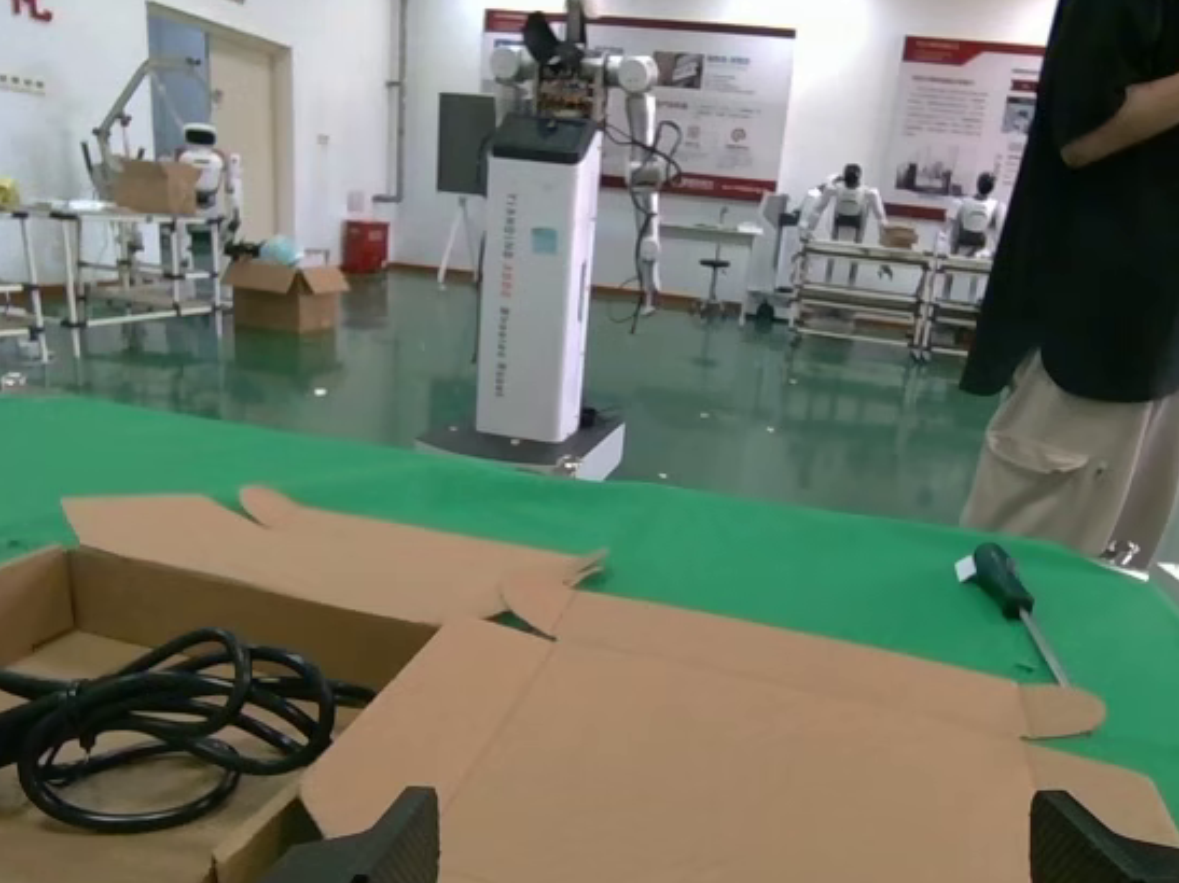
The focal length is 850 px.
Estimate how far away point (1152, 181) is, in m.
1.153
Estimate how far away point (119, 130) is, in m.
4.921
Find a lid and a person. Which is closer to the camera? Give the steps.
Lid: pixel (731, 780), depth ≈ 35.5 cm
Person: pixel (1141, 261), depth ≈ 117.1 cm
Depths: 35.5 < 117.1
Closer: lid
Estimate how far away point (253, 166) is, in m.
5.809
